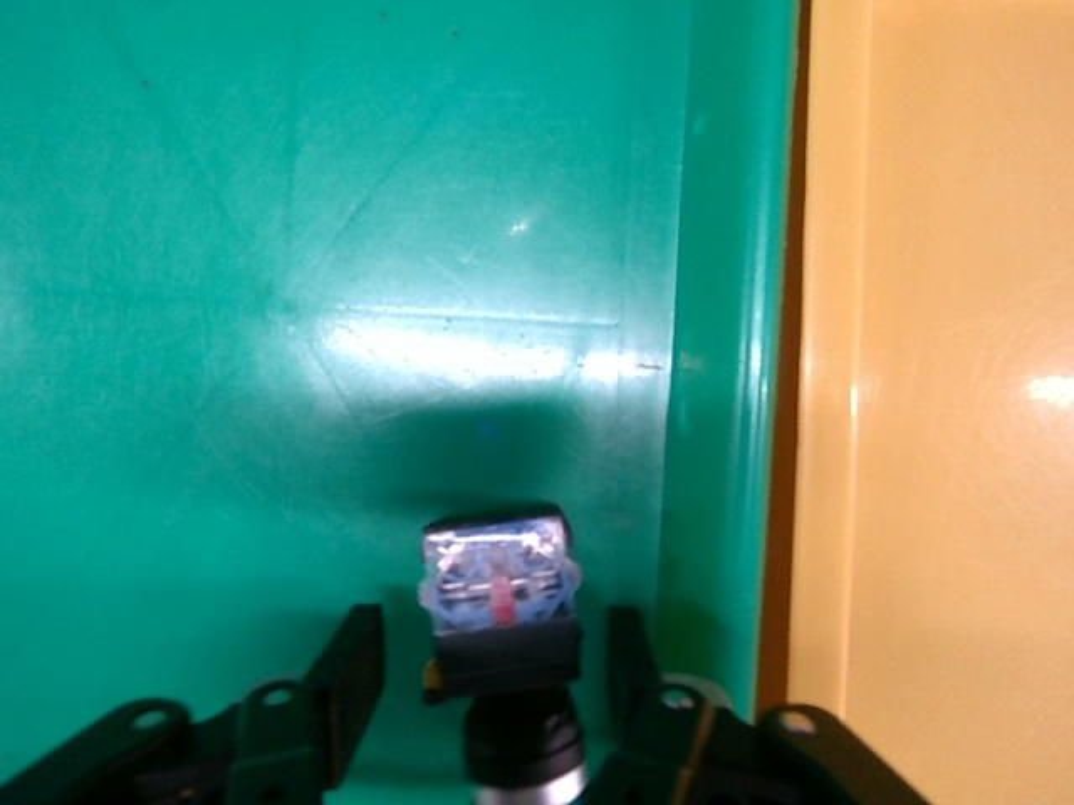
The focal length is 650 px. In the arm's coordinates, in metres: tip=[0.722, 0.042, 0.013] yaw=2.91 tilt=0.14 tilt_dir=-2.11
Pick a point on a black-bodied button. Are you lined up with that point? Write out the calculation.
Black-bodied button: at (499, 594)
Going straight down, the gripper lands at: (498, 641)
Error right in the picture ≈ 0.000 m
Error up in the picture ≈ 0.016 m
Picture right, in the arm's axes = (cos(yaw), sin(yaw)) = (cos(2.91), sin(2.91)) = (-0.973, 0.230)
Picture up, in the arm's axes = (-sin(yaw), cos(yaw)) = (-0.230, -0.973)
Move = error right · picture right + error up · picture up = 0.000 · (-0.973, 0.230) + 0.016 · (-0.230, -0.973) = (-0.004, -0.016) m
New position = tip + move = (0.722, 0.042) + (-0.004, -0.016) = (0.718, 0.026) m
Distance to move = √((-0.004)² + (-0.016)²) = 0.016 m
Lined up (within 0.02 m)? 0.016 < 0.02, so yes
